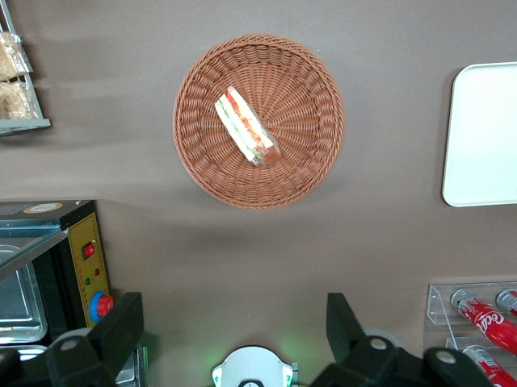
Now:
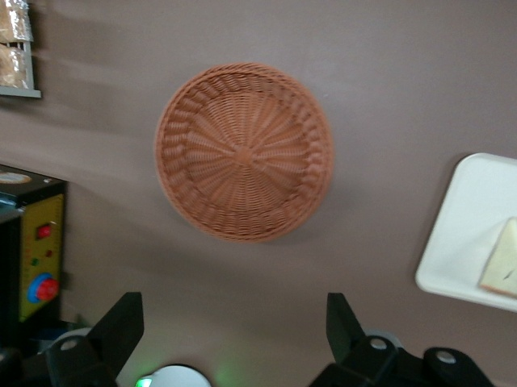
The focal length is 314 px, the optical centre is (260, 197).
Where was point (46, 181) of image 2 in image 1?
[77, 203]
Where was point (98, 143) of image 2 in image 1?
[116, 155]
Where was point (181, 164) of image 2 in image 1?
[202, 151]
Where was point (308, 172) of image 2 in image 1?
[322, 125]
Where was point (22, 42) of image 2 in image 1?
[22, 75]
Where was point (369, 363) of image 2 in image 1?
on the gripper
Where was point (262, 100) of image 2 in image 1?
[261, 70]
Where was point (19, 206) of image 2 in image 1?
[64, 228]
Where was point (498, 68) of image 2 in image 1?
out of view
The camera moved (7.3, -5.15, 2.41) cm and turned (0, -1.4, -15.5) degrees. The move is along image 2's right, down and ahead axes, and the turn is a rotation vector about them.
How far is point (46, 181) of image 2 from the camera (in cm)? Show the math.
Same point in image 1: (77, 203)
Lens distortion: small
Without the rotation = (77, 203) rotated by (0, 1.4, 15.5) degrees = (92, 155)
Disparity in x = 92 - 46 = 46 px
Pixels from centre = 92 - 260 = -168 px
Depth = (focal length * move right - pixels from centre * move ahead) / disparity = (314 * 7.3 - (-168) * 2.41) / 46 = (2292.2 - (-404.88)) / 46 = 2697.08 / 46 = 58.6 cm
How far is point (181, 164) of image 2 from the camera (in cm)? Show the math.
Same point in image 1: (202, 151)
Lens distortion: small
Without the rotation = (202, 151) rotated by (0, 1.4, 15.5) degrees = (224, 138)
Disparity in x = 224 - 181 = 43 px
Pixels from centre = 224 - 260 = -36 px
Depth = (focal length * move right - pixels from centre * move ahead) / disparity = (314 * 7.3 - (-36) * 2.41) / 43 = (2292.2 - (-86.76)) / 43 = 2378.96 / 43 = 55.3 cm
